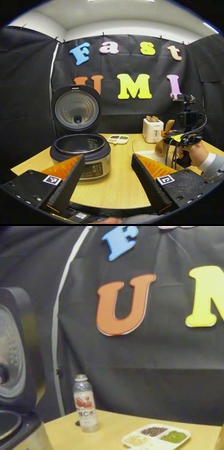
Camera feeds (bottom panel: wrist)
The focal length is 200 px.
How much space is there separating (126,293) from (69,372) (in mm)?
527

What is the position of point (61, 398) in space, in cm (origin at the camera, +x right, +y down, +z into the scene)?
(-31.2, 32.8, 102.9)

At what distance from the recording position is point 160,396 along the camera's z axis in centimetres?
69.3

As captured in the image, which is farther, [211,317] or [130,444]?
[211,317]

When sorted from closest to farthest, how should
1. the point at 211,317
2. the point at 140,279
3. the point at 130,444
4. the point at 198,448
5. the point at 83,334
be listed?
the point at 198,448 → the point at 130,444 → the point at 211,317 → the point at 140,279 → the point at 83,334

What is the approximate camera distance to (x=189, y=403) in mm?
618

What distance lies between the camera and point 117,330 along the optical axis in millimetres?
872

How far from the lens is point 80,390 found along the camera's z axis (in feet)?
1.877

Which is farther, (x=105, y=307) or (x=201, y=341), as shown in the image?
(x=105, y=307)

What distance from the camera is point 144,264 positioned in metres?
0.882

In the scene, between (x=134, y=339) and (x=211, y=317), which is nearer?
(x=211, y=317)

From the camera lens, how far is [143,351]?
77.0 centimetres

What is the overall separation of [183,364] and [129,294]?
0.439 metres

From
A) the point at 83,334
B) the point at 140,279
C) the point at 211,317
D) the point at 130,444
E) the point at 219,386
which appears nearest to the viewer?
the point at 130,444

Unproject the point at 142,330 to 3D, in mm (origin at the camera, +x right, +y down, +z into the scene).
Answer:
(123, -30, 796)

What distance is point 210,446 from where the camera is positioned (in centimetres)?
35.3

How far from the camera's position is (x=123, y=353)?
0.828 metres

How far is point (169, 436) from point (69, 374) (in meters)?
0.719

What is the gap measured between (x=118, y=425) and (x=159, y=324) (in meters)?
0.445

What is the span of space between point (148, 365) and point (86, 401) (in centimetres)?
30.7

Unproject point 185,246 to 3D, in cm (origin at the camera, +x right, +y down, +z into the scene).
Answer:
(25.9, -49.1, 78.7)

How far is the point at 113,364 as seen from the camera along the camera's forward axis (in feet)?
2.802

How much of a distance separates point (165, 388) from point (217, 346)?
0.265 metres
